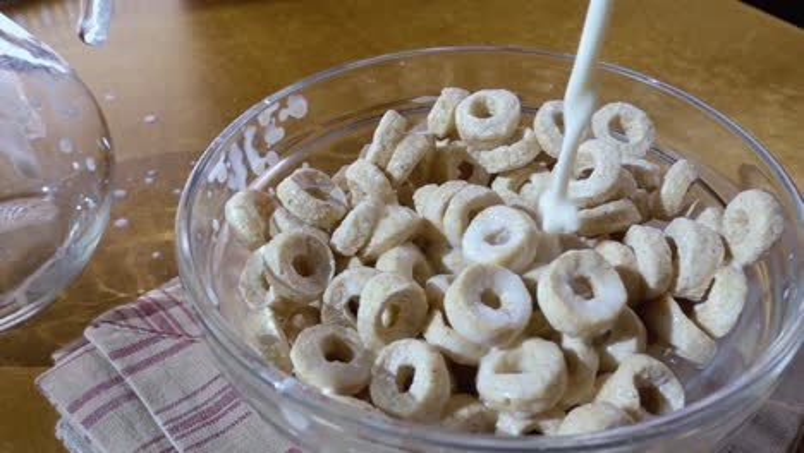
Question: need width of the toasted oat ring seen at (x=581, y=294)
No need to be exact.
Answer: 14 mm

Question: Quick one: depth of the toasted oat ring seen at (x=581, y=294)? No need to be exact.
Answer: 247 mm

